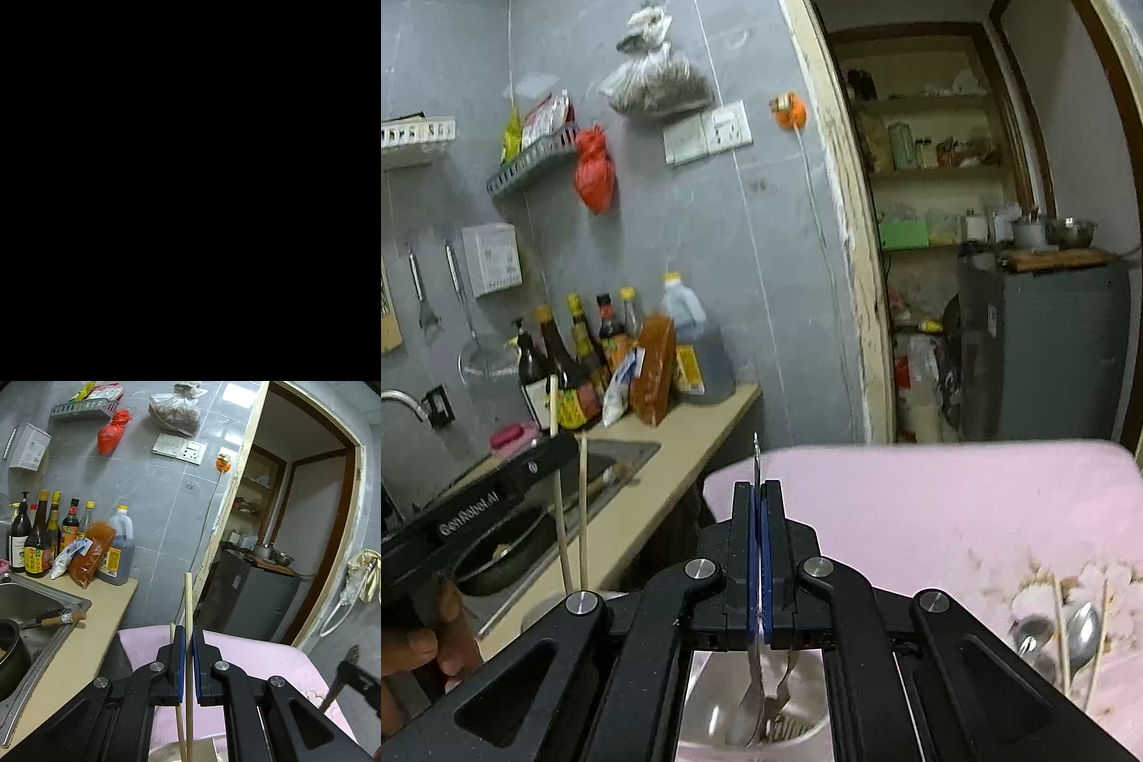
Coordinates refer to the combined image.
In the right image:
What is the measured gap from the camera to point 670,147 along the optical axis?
0.608 meters

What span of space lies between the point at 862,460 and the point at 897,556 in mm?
125

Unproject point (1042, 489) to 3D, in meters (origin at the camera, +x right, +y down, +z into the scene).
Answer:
(0.308, 0.114, 0.316)

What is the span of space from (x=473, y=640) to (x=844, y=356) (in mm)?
673

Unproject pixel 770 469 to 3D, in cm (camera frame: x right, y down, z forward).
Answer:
(1.0, 10.0, 42.4)

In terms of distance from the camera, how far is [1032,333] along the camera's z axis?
845mm

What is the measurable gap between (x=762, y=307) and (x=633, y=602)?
660mm

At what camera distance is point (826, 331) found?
68.3 cm

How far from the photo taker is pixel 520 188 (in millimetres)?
710

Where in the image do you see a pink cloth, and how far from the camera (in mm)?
[961, 509], 334 mm

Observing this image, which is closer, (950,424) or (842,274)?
(842,274)

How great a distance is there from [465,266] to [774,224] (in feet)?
2.232

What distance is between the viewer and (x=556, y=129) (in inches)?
22.67

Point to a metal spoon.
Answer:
(750, 701)

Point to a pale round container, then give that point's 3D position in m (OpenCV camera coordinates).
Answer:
(696, 688), at (-0.030, 0.150, 0.138)

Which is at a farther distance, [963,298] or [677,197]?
[963,298]

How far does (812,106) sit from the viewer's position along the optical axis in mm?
520

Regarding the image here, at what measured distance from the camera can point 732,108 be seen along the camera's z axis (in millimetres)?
548

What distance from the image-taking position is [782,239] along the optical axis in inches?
25.02

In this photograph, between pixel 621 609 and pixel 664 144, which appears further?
pixel 664 144
